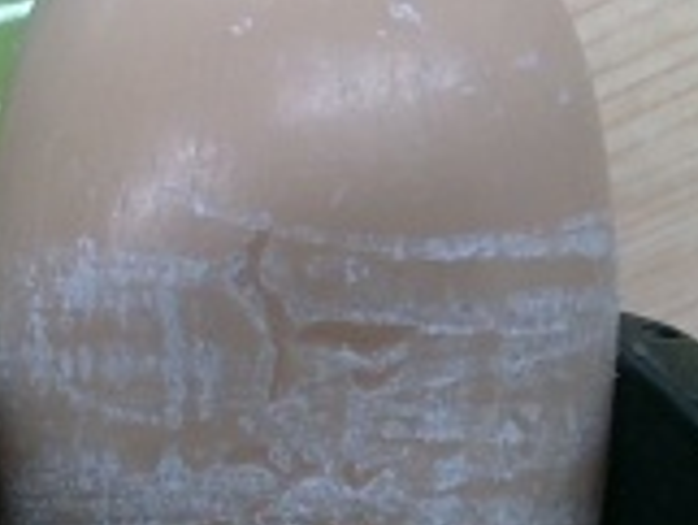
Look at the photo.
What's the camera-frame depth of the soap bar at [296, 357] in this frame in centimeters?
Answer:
6.6 cm.
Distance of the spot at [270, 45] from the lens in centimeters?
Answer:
6.8 cm.
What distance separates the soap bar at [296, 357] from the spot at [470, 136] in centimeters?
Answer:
2.0 cm.
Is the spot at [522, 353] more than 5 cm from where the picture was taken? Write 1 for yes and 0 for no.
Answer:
1
